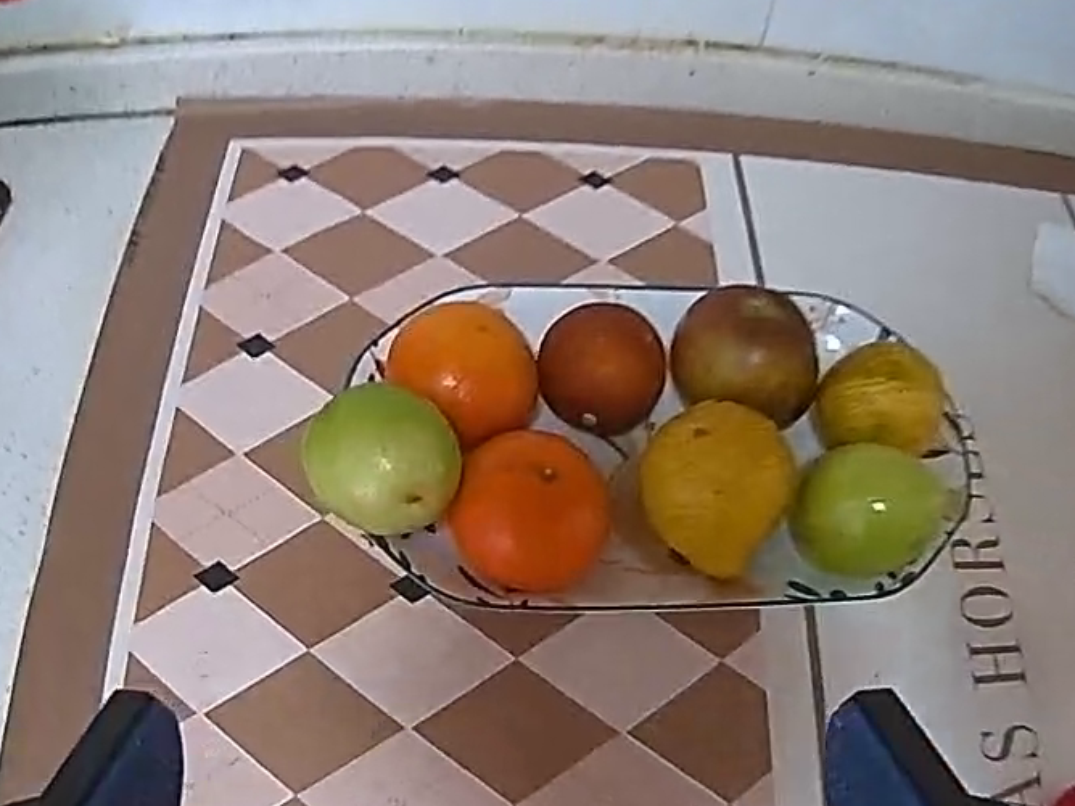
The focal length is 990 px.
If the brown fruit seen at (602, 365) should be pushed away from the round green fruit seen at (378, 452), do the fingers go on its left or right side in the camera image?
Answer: left
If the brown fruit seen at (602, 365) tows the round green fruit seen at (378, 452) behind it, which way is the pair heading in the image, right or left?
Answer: right
